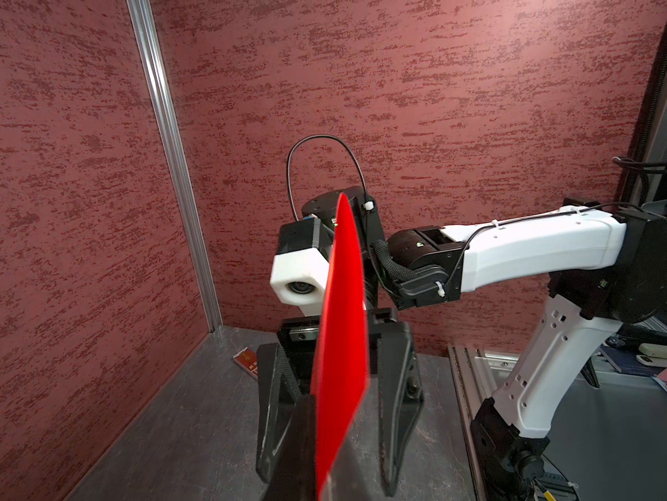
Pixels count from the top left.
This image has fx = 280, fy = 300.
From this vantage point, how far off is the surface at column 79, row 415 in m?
0.53
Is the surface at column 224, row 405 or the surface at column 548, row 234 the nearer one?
surface at column 548, row 234
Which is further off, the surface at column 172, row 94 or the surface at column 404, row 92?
surface at column 172, row 94
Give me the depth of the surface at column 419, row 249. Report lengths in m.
0.30
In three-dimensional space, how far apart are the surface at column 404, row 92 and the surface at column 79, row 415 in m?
0.91
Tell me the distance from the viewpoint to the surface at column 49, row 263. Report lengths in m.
0.47
